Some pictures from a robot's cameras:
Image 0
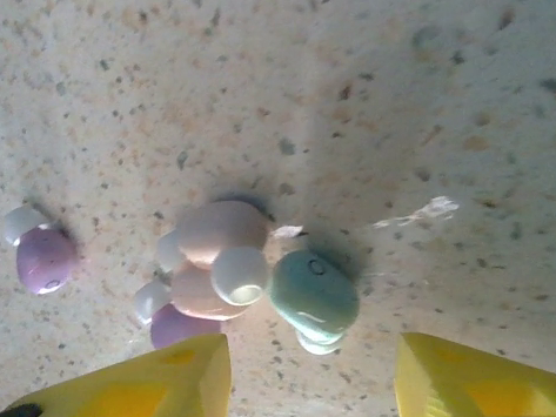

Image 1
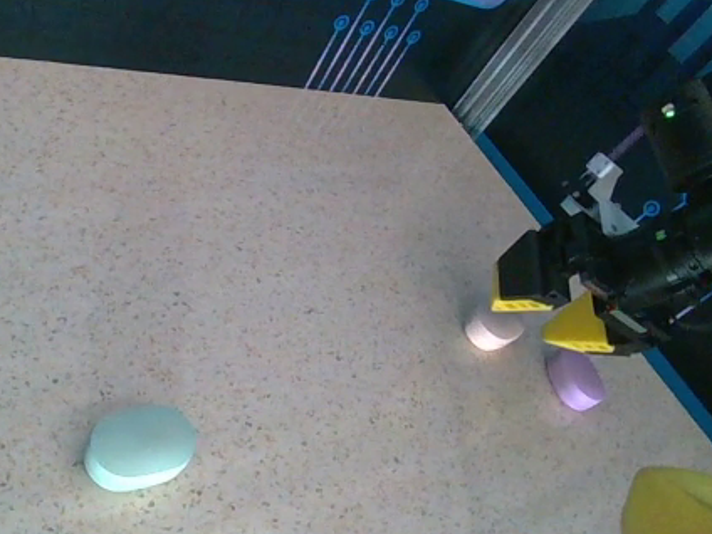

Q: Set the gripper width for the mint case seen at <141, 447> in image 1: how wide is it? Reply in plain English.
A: Width-wise, the mint case seen at <141, 447> in image 1 comes in at 0.059 m.
